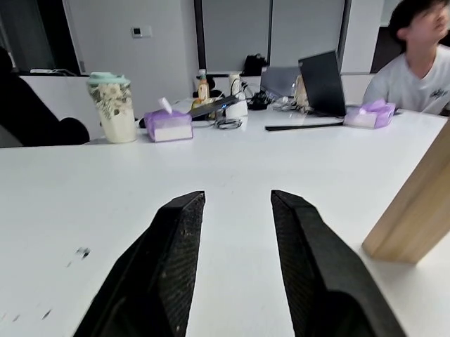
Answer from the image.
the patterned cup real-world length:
149 mm
